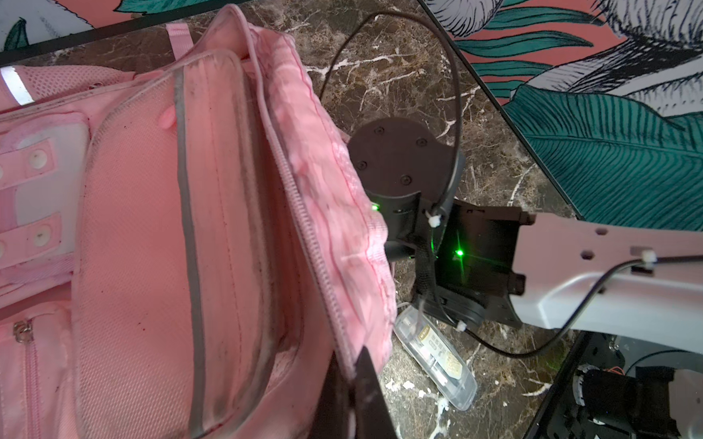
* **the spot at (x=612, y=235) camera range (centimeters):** 15.7
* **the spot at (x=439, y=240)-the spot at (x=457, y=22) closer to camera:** spot at (x=439, y=240)
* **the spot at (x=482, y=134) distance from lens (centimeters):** 48.9
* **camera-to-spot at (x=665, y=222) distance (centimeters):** 48.5
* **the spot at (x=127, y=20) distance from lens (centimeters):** 35.4
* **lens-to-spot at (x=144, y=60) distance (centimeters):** 33.6
